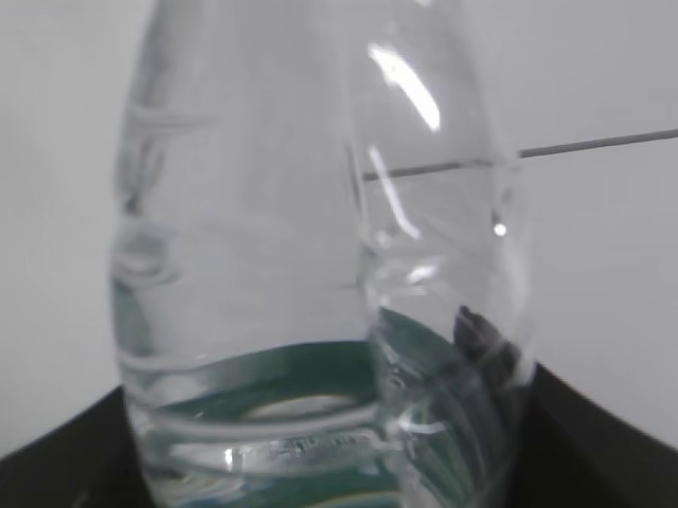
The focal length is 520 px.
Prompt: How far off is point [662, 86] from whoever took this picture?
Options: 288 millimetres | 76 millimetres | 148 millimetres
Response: 288 millimetres

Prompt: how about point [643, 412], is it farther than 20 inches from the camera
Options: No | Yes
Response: No

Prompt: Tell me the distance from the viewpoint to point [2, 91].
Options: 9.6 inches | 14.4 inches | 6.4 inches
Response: 9.6 inches

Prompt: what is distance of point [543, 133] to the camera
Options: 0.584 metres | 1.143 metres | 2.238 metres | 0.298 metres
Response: 0.298 metres

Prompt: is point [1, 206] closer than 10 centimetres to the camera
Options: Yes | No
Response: No

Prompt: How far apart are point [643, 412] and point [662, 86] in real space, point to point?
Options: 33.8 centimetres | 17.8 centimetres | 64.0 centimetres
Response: 17.8 centimetres

